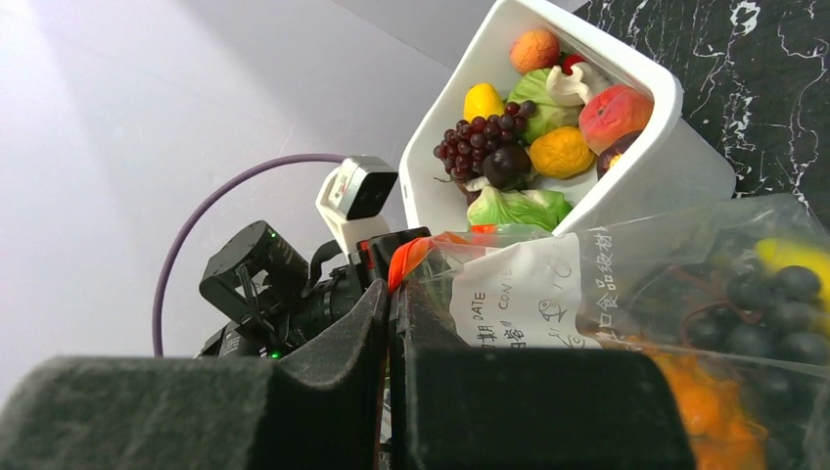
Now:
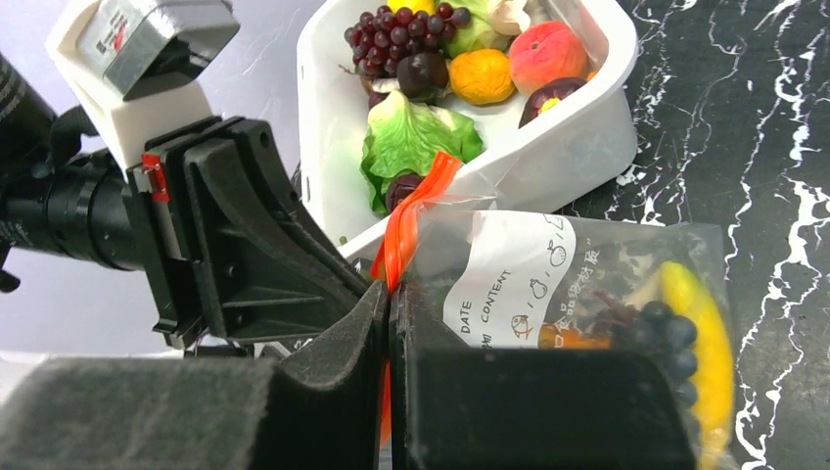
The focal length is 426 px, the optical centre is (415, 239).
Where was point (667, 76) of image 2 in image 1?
[748, 99]
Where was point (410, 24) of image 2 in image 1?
[485, 129]
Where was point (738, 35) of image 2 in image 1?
[815, 38]
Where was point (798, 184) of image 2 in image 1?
out of view
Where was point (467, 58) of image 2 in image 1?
[542, 141]
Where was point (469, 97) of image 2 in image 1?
[553, 174]
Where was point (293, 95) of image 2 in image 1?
[404, 212]
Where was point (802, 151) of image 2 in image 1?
out of view
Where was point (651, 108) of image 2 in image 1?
[740, 133]
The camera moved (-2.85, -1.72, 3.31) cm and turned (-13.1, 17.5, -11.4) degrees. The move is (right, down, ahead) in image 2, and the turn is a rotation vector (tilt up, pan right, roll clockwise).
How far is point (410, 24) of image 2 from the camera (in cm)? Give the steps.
Same point in image 1: (485, 129)
Lens distortion: small
Without the rotation = (485, 129) rotated by (13.1, -17.5, 11.4) degrees = (387, 23)
Parallax in x = 387 − 410 = -23 px
Pixels from centre = 387 − 415 = -28 px
Depth = (focal length × move right − pixels from centre × move ahead) ÷ parallax = (426 × (-2.85) − (-28) × 3.31) ÷ (-23) = (-1214.1 − (-92.68)) ÷ (-23) = -1121.42 ÷ (-23) = 48.8 cm
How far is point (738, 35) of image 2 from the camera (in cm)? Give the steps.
Same point in image 1: (815, 38)
Lens distortion: small
Without the rotation = (815, 38) rotated by (13.1, -17.5, 11.4) degrees = (681, 32)
Parallax in x = 681 − 738 = -57 px
Pixels from centre = 681 − 415 = 266 px
Depth = (focal length × move right − pixels from centre × move ahead) ÷ parallax = (426 × (-2.85) − 266 × 3.31) ÷ (-57) = (-1214.1 − 880.46) ÷ (-57) = -2094.56 ÷ (-57) = 36.7 cm
